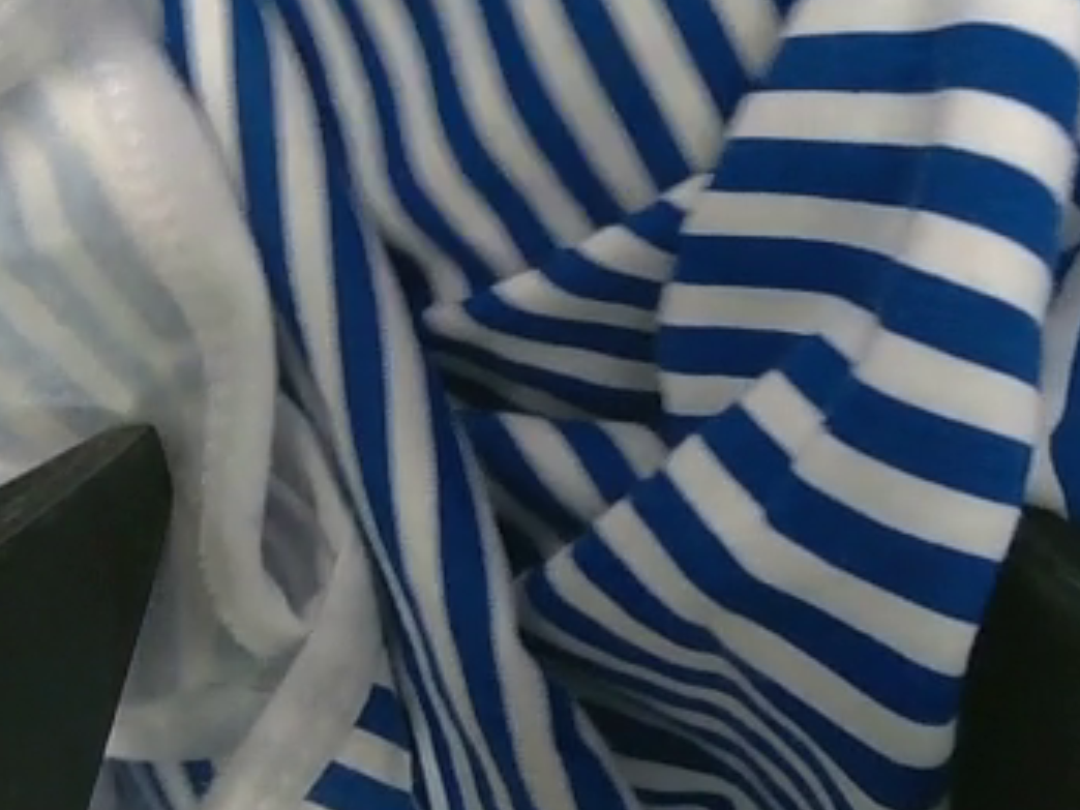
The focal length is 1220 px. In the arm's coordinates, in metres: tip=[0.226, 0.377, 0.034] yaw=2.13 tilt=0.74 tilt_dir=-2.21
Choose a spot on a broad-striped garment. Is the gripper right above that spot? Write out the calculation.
Broad-striped garment: pixel (631, 162)
Spot straight below the gripper: (502, 455)
Error right in the picture ≈ 0.018 m
Error up in the picture ≈ 0.037 m
Picture right, in the arm's axes = (cos(yaw), sin(yaw)) = (cos(2.13), sin(2.13)) = (-0.531, 0.848)
Picture up, in the arm's axes = (-sin(yaw), cos(yaw)) = (-0.848, -0.531)
Move = error right * picture right + error up * picture up = 0.018 * (-0.531, 0.848) + 0.037 * (-0.848, -0.531) = (-0.041, -0.004) m
New position = tip + move = (0.226, 0.377) + (-0.041, -0.004) = (0.185, 0.373) m
Distance to move = sqrt((-0.041)^2 + (-0.004)^2) = 0.041 m
Lined up (within 0.02 m)? 0.041 >= 0.02, so no
